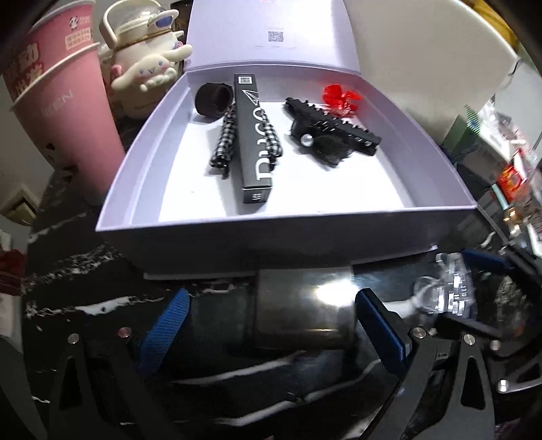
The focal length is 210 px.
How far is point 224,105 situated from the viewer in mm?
201

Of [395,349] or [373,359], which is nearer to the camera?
[395,349]

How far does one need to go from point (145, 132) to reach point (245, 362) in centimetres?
15.8

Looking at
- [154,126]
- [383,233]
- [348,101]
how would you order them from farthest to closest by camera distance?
[348,101] > [154,126] > [383,233]

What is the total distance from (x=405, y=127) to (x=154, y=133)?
0.724 feet

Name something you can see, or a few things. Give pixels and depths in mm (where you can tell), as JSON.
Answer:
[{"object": "red clip", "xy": [338, 98], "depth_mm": 211}, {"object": "checked hair tie", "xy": [223, 142]}, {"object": "black carton", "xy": [252, 135], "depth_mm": 131}, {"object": "white cartoon kettle", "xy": [146, 64]}, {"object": "black ring", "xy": [213, 98]}, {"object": "dark shiny case", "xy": [305, 314], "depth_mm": 84}]

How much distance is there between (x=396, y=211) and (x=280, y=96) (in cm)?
22.3

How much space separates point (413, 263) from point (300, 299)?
0.348 feet

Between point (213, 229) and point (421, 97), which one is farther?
point (421, 97)

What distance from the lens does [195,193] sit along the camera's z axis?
0.494 ft

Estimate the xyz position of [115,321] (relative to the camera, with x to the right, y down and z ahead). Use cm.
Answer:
(-10.2, 6.2, 10.0)

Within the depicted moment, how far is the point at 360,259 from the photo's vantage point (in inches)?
4.85

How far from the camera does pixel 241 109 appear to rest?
0.444ft

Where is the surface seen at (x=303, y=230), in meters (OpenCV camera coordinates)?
(0.014, 0.001, 0.084)

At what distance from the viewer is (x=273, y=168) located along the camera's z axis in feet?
0.537

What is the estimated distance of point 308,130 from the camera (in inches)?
6.68

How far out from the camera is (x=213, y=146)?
0.591ft

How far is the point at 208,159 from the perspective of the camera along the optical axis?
6.71 inches
